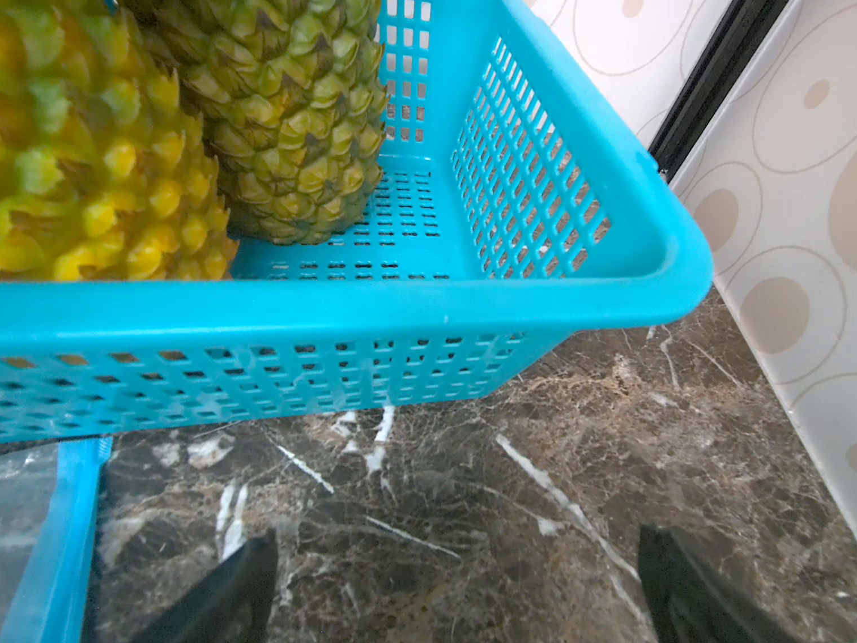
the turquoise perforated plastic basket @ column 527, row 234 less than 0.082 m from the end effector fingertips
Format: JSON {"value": false}
